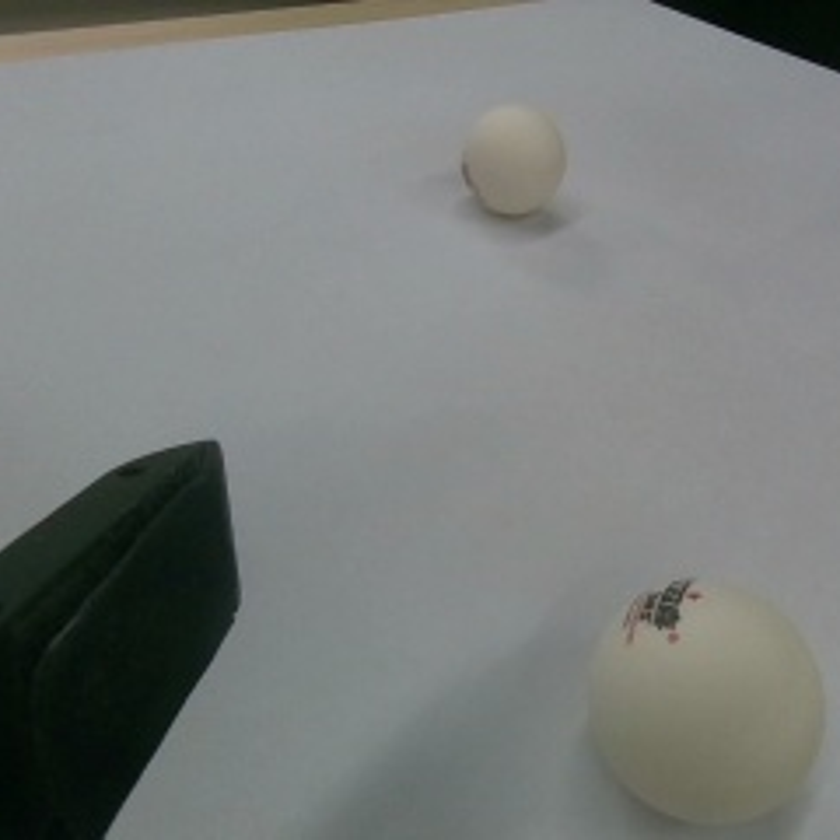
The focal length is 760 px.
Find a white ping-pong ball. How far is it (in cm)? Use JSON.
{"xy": [708, 687], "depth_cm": 11.7}
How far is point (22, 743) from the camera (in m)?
0.06
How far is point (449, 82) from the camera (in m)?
0.40
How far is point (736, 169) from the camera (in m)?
0.37
